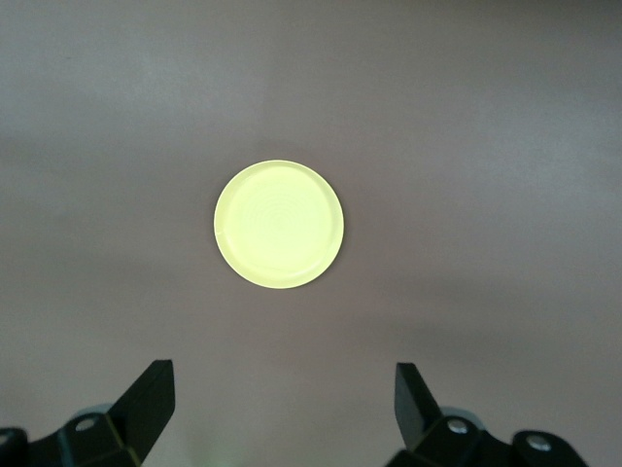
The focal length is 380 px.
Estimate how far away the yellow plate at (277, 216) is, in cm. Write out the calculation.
True span ~ 18.7 cm
Edge pixels: (214, 224), (343, 224)
Span in pixels = 343 - 214 = 129 px
Distance from the camera = focal length * true span / span in pixels = 380 * 18.7 / 129 = 55.1 cm
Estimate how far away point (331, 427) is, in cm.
61.2
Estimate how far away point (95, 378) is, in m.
0.61
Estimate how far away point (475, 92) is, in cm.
51.7
